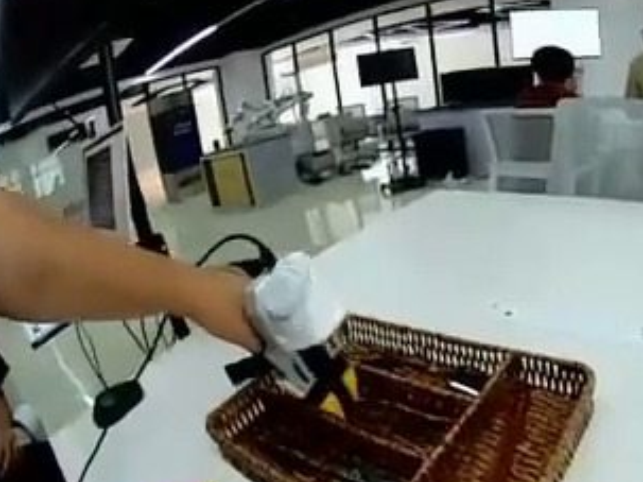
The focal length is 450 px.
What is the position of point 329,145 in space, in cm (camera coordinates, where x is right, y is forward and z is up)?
(6.9, 577.9, 123.4)

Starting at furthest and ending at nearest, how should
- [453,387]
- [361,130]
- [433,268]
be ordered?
[361,130], [433,268], [453,387]

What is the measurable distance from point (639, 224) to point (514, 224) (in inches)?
11.11

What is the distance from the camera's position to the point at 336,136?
5730 millimetres

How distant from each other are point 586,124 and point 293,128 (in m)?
4.817

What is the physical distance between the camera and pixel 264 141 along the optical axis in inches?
209.27

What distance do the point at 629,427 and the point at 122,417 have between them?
0.683 metres

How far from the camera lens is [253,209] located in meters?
5.287

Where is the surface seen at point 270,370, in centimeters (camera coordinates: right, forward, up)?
(-5.5, 43.6, -12.5)

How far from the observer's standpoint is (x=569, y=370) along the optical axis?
15.23 inches

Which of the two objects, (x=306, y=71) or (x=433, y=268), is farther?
(x=306, y=71)

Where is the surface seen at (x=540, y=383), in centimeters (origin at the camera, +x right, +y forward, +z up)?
(22.9, 42.0, -15.3)

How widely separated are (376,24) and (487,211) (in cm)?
555.7

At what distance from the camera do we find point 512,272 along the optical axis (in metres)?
0.707

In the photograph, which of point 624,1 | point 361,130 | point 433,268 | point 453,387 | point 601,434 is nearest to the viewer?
point 601,434

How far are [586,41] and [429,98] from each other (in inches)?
125.87

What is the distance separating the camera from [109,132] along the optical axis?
0.792m

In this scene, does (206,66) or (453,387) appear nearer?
(453,387)

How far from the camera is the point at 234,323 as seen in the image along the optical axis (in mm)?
401

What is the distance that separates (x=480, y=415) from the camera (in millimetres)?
386

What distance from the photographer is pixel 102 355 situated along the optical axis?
277.9 cm

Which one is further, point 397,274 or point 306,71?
point 306,71

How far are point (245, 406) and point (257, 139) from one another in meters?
5.302
